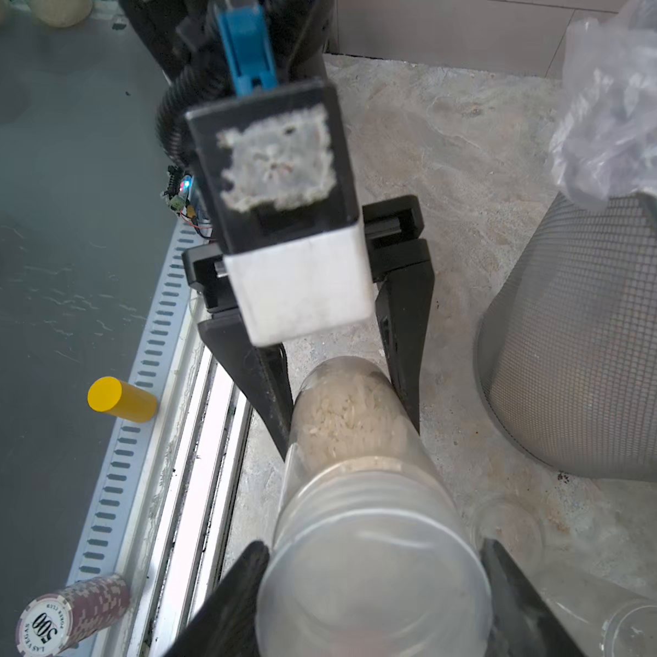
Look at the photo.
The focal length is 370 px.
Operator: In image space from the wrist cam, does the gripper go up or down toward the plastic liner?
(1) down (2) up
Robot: (2) up
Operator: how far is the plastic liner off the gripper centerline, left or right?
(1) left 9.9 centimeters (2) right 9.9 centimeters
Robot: (2) right 9.9 centimeters
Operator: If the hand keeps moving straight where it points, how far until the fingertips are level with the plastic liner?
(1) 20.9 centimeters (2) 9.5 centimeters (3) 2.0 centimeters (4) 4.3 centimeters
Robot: (2) 9.5 centimeters
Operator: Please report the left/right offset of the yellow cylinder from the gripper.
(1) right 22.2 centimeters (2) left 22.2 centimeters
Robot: (2) left 22.2 centimeters
